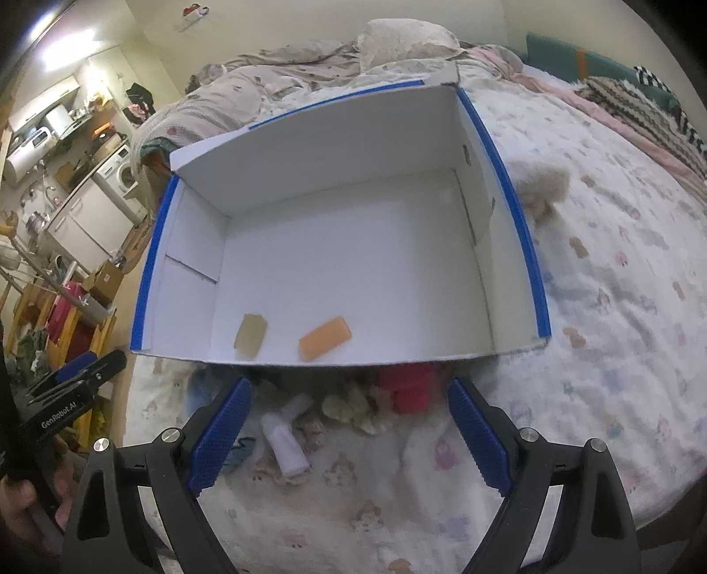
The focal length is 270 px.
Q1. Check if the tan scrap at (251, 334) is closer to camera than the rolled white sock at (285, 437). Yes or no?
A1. no

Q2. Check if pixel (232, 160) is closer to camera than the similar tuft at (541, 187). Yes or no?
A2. no

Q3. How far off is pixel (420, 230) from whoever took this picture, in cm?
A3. ~27.5 cm

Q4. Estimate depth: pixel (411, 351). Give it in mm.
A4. ~245 mm

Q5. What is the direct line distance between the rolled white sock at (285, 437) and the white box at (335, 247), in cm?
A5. ~20.3 cm

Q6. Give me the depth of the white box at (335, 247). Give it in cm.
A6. ~29.9 cm

